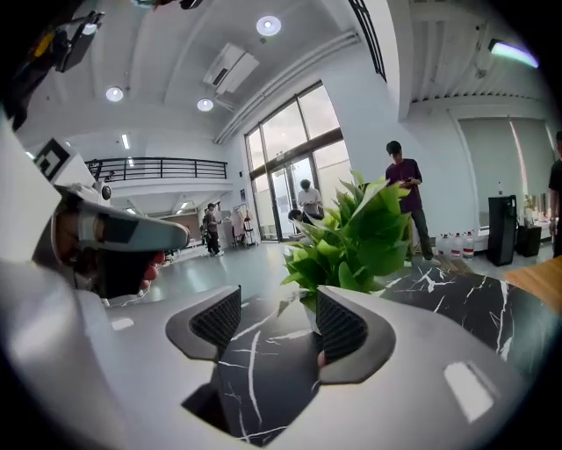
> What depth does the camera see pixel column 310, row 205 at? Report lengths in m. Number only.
2.722
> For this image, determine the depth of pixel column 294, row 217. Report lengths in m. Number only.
2.146
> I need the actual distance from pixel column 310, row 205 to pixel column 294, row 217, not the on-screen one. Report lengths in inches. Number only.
29.7
